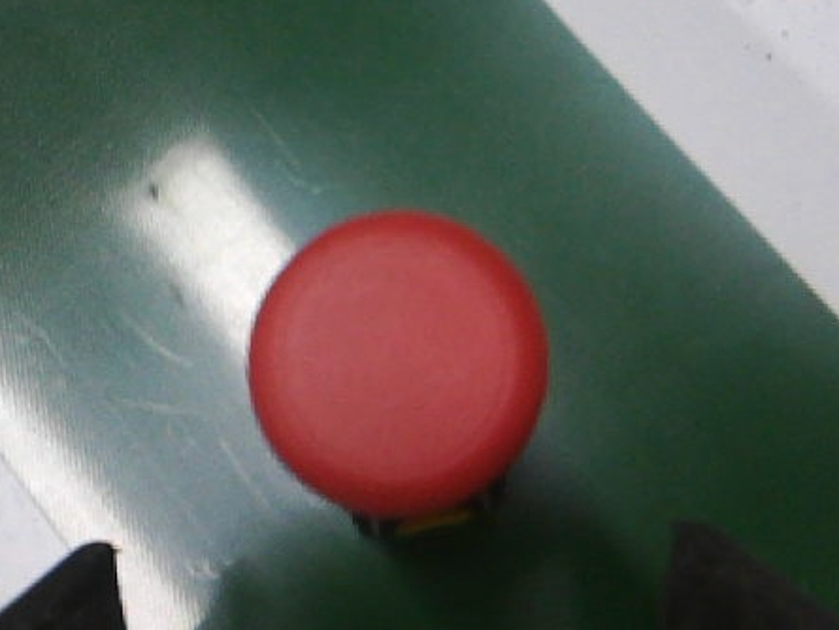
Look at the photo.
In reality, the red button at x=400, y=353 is 3.3 cm wide.
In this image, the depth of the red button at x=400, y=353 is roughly 10.2 cm.
